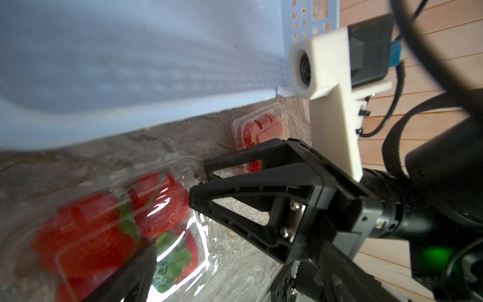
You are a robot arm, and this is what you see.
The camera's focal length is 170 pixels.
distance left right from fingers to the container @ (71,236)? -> It comes to 93 mm left.
